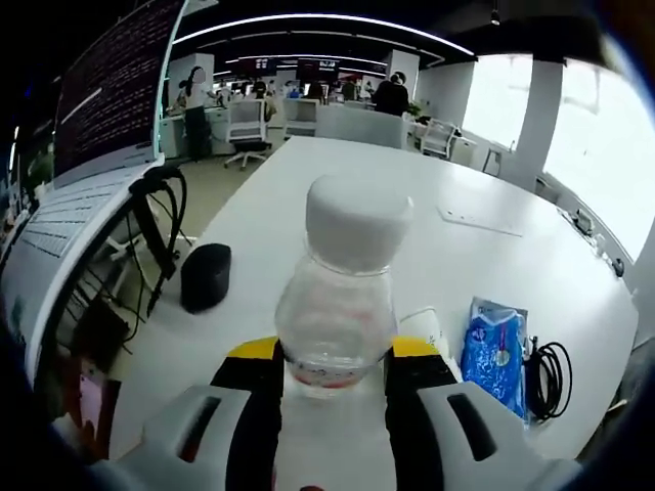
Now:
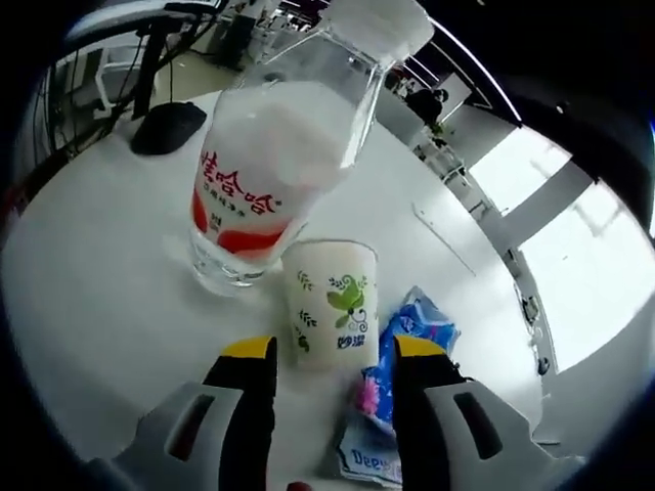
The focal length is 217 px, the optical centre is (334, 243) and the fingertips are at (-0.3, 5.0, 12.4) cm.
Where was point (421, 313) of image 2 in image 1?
[487, 319]
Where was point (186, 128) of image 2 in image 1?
[222, 271]
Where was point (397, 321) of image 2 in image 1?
[470, 337]
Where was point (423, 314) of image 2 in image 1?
[489, 319]
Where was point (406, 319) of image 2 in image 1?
[477, 331]
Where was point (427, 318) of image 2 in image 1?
[494, 320]
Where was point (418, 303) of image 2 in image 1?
[482, 312]
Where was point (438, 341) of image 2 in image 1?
[509, 334]
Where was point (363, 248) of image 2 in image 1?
[422, 314]
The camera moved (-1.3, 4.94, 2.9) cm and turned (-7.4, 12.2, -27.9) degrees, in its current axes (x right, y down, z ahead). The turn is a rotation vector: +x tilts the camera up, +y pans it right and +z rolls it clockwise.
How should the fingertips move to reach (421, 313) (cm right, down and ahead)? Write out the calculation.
Match in image 1: (487, 319)
Lens distortion: too large to triangulate
Depth ≈ 20.4 cm
Right of the camera ≈ 9.1 cm
Down from the camera ≈ 7.2 cm
Offset = (right, down, depth) - fingertips = (9.1, 7.2, 20.4) - (-0.3, 5.0, 12.4) = (9.4, 2.2, 8.0) cm
Is that point where the fingertips would close? no
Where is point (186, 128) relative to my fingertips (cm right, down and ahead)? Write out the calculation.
Match in image 1: (222, 271)
Lens distortion: too large to triangulate
Depth ≈ 15.5 cm
Right of the camera ≈ -14.7 cm
Down from the camera ≈ -11.5 cm
Offset = (right, down, depth) - fingertips = (-14.7, -11.5, 15.5) - (-0.3, 5.0, 12.4) = (-14.4, -16.5, 3.1) cm
Is that point where the fingertips would close? no
